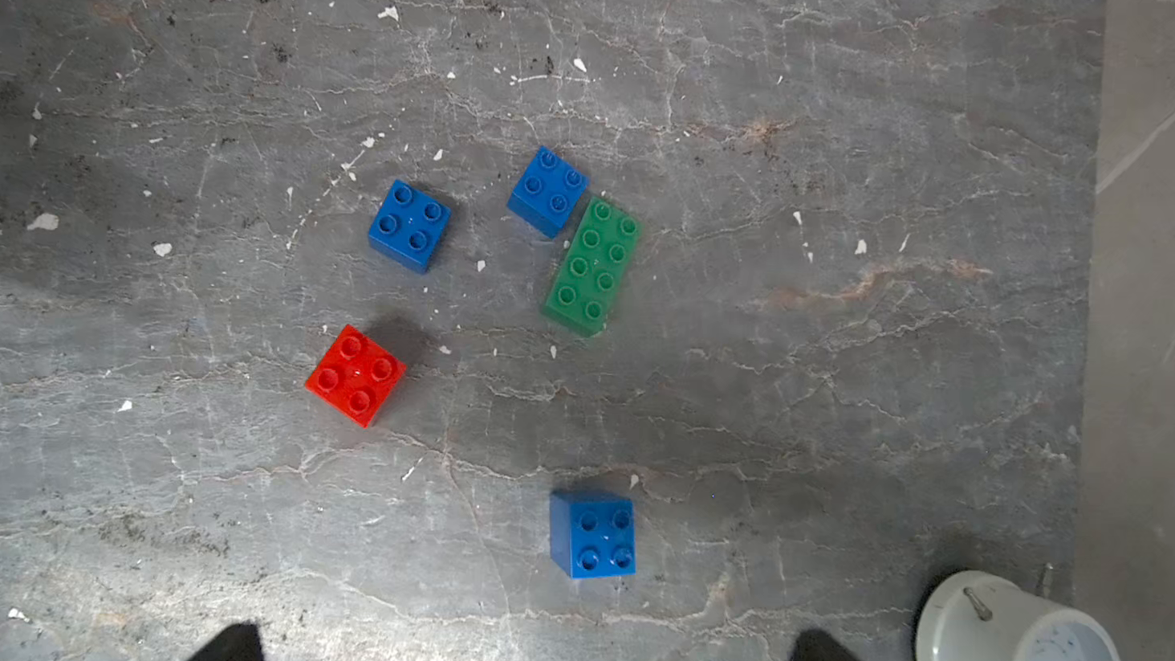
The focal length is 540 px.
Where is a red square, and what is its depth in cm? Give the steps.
Position in the image: (355, 375)
Edges: (326, 354), (386, 398)
Span in pixels = sqrt((386 - 326)^2 + (398 - 354)^2) = 74 px
Actual span: about 3.2 cm
Depth = focal length * actual span / span in pixels = 540 * 3.2 / 74 = 23.4 cm
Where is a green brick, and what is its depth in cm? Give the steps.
Position in the image: (601, 248)
Edges: (568, 326), (620, 210)
Span in pixels = sqrt((620 - 568)^2 + (326 - 210)^2) = 127 px
Actual span: about 6.7 cm
Depth = focal length * actual span / span in pixels = 540 * 6.7 / 127 = 28.5 cm
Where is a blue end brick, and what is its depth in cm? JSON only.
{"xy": [591, 519], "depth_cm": 25.0}
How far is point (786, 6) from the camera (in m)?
0.358
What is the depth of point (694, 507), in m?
0.302
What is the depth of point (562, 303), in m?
0.280
